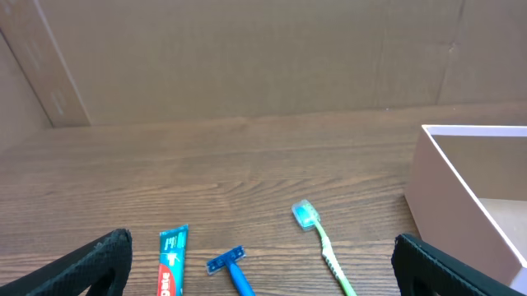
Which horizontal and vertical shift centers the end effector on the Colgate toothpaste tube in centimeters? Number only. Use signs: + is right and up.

-9.9, -15.2

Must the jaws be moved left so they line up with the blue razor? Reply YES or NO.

YES

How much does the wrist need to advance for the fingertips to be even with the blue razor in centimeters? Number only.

12.3

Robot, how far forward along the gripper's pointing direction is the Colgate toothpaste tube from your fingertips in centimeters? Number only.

14.2

